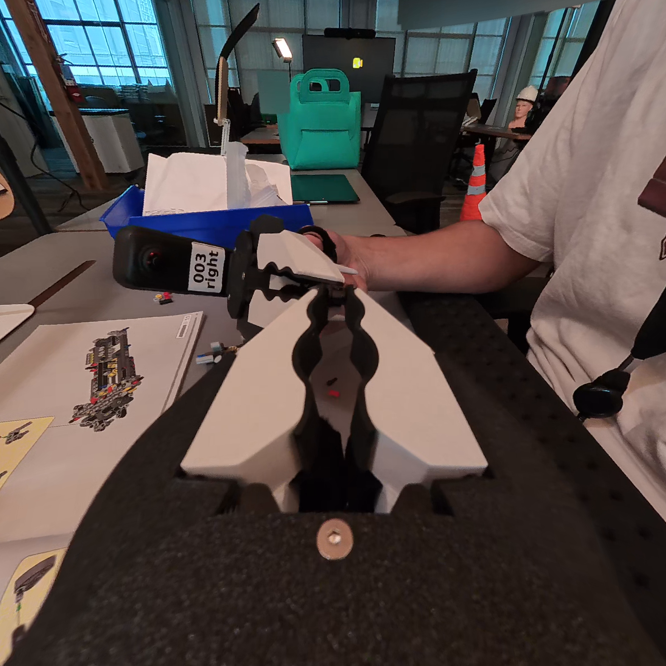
Query: Depth to point column 331, row 38, please.
A) 4859 mm
B) 10443 mm
C) 2261 mm
D) 1052 mm
Result: A)
Query: Tell me: point column 222, row 62 or point column 110, row 21, which is nearer the camera?
A) point column 222, row 62
B) point column 110, row 21
Result: A)
Query: Quick check: how far is point column 33, row 466 from point column 438, row 420?
A) 617 mm
B) 439 mm
C) 867 mm
D) 312 mm
Result: D)
Query: So which is further, point column 408, row 80 or point column 438, row 420?
A) point column 408, row 80
B) point column 438, row 420
Result: A)
Query: Of point column 33, row 466 and point column 334, row 47, which sits deeper in the scene?
A) point column 33, row 466
B) point column 334, row 47
Result: B)
